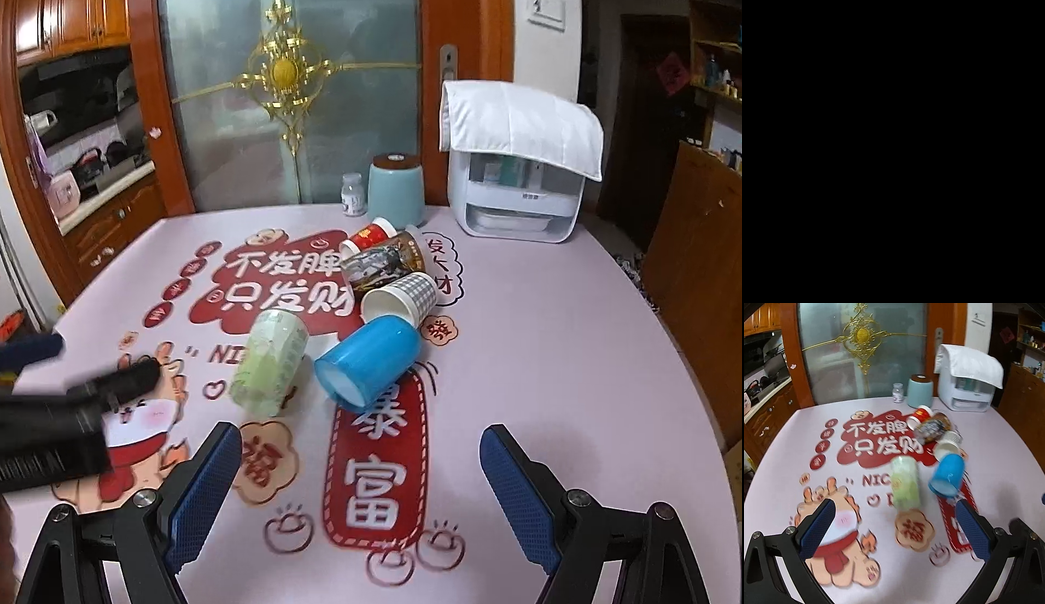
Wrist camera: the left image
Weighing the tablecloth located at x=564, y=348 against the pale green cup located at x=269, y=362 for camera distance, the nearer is the pale green cup.
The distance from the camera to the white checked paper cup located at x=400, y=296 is thirty-seven centimetres.
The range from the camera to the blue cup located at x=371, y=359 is thirty-two centimetres.
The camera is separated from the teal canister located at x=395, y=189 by fifty-nine centimetres.
